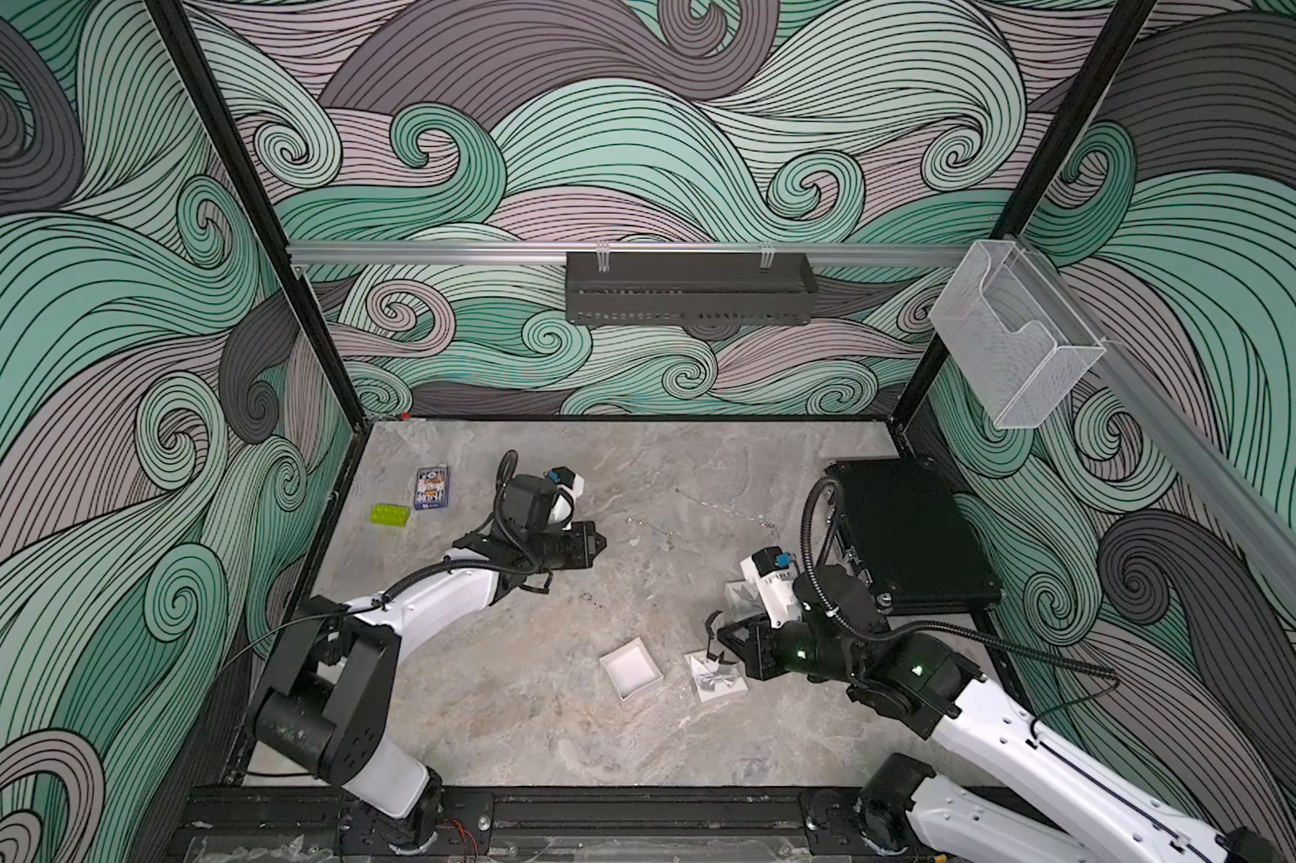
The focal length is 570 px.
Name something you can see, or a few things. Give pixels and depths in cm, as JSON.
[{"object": "blue playing card box", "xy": [431, 481], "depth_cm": 110.5}, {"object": "right black corner post", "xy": [916, 385], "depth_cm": 118.8}, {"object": "green toy building brick", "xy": [380, 515], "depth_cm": 105.4}]
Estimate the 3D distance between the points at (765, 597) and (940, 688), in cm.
20.4
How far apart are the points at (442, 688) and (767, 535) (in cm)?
60.9
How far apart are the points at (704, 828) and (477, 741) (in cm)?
33.4
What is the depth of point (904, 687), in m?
0.515
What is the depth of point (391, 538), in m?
1.048
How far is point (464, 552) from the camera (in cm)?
64.3
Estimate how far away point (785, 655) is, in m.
0.643
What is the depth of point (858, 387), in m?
1.230
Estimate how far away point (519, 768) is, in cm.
79.9
